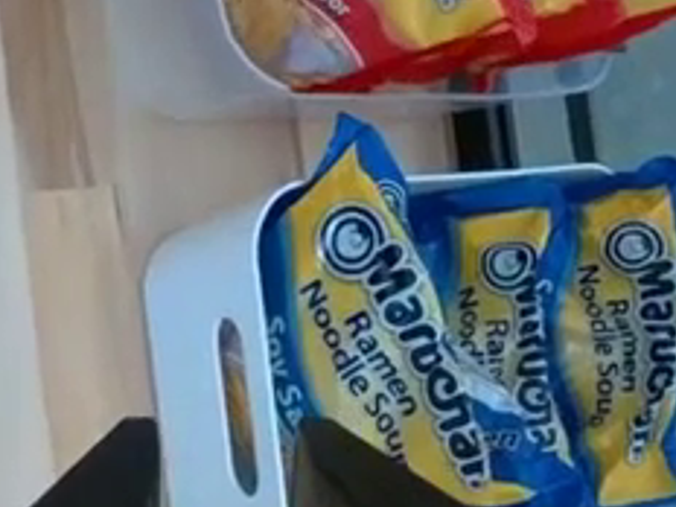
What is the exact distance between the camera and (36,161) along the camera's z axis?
32.7cm

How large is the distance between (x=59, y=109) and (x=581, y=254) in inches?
8.33

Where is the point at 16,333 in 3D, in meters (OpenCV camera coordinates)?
(-0.112, 0.028, 0.315)

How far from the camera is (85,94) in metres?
0.344

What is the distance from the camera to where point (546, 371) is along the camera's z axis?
1.299 ft

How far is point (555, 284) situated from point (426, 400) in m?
0.123

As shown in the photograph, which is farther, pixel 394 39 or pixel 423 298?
pixel 394 39

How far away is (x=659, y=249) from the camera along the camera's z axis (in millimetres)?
389

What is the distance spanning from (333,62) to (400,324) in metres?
0.099

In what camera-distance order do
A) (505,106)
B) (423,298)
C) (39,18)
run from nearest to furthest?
(423,298) < (39,18) < (505,106)

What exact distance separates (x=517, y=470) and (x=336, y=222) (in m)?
0.092

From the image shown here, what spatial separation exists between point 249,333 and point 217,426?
0.141ft

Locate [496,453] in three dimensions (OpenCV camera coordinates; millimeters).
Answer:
(46, 60, 297)

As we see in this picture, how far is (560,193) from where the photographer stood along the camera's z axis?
1.268 feet

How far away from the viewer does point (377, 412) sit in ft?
0.986

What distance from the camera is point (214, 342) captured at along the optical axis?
1.021 ft

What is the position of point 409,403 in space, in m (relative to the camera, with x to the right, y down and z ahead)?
(0.020, 0.046, 0.297)

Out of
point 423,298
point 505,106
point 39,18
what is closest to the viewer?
point 423,298

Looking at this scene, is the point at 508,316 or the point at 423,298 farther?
the point at 508,316

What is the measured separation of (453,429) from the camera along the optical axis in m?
0.295

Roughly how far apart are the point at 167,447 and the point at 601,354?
17.2 centimetres

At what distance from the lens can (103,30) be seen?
1.154 feet

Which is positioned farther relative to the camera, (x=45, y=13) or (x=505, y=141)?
(x=505, y=141)
